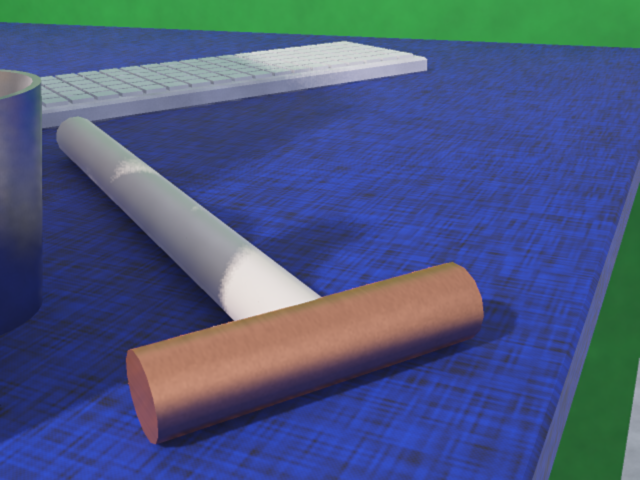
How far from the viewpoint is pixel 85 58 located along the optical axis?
0.857 m

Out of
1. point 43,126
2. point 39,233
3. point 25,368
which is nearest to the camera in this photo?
point 25,368

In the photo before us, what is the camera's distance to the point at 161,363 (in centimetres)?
20.8

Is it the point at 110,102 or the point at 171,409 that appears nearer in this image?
the point at 171,409

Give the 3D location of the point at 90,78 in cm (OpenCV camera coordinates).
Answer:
(-19.1, -13.4, 64.8)

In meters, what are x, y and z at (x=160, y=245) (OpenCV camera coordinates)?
(-0.067, 0.002, 0.326)

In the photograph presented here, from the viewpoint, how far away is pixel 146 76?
0.653 metres

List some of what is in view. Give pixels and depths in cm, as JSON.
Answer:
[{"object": "keyboard", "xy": [216, 80], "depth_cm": 62.7}]

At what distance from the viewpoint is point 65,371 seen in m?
0.253

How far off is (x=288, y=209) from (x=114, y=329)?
0.135 m

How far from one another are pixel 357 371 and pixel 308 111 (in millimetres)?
383

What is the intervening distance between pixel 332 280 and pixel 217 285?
0.188ft

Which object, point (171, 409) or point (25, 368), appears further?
point (25, 368)

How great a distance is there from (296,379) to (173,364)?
3.6cm

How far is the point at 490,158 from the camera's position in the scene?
0.466 meters

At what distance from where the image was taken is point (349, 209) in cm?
38.9

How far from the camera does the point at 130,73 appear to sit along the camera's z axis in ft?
2.207

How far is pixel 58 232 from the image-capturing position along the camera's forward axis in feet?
1.209
